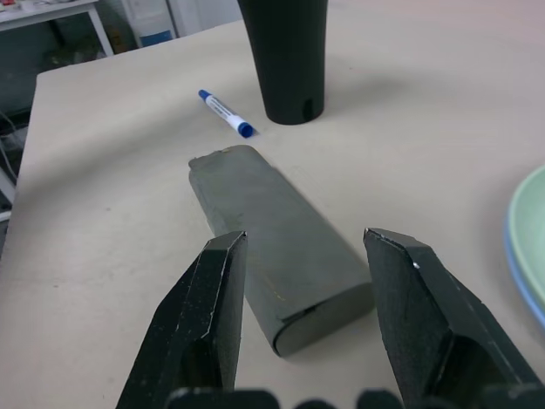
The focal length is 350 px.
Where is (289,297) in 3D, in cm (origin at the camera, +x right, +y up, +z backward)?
(0.7, -3.9, -14.4)

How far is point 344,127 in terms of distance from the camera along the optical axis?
303mm

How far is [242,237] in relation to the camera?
4.16 inches

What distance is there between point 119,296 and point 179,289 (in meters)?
0.15

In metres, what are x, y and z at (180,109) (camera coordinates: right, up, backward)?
(-0.103, 0.107, -0.386)

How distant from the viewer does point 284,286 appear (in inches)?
5.89

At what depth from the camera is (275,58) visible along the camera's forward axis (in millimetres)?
283

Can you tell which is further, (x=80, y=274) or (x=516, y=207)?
(x=80, y=274)

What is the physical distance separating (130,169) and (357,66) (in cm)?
27.4

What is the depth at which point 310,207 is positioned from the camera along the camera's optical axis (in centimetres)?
20.0

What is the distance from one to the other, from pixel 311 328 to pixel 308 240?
0.145 feet

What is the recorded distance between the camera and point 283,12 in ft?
0.84

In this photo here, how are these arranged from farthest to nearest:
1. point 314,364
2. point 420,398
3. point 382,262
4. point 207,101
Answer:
point 207,101 > point 314,364 > point 382,262 > point 420,398

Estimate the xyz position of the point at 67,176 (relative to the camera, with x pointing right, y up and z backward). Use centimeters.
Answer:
(-19.1, 2.6, -31.6)

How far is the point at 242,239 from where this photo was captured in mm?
105

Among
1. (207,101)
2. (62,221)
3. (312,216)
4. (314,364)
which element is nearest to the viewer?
(314,364)

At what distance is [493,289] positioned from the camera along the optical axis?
0.549ft

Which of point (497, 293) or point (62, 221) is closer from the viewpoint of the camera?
point (497, 293)

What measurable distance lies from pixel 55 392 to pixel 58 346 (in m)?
0.03

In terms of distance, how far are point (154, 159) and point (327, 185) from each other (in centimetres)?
16.4

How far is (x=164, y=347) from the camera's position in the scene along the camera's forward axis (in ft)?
0.20

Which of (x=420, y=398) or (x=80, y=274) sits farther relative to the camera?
(x=80, y=274)

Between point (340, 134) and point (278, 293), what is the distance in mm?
186
